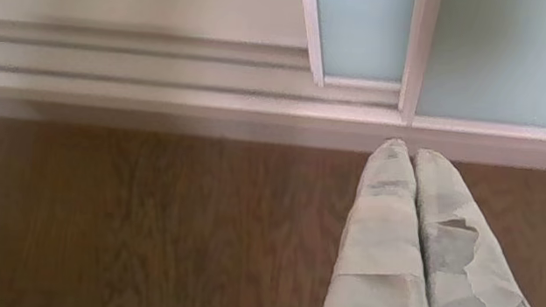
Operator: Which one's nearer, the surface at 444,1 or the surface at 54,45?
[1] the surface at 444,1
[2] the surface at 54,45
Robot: 1
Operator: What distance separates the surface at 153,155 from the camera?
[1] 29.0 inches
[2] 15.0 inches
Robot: 1
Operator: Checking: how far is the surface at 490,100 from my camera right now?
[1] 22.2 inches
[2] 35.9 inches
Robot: 1
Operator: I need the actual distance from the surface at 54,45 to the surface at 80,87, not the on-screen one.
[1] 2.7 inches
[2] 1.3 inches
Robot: 1
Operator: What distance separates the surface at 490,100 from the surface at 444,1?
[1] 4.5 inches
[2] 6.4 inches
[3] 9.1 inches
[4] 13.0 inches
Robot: 2
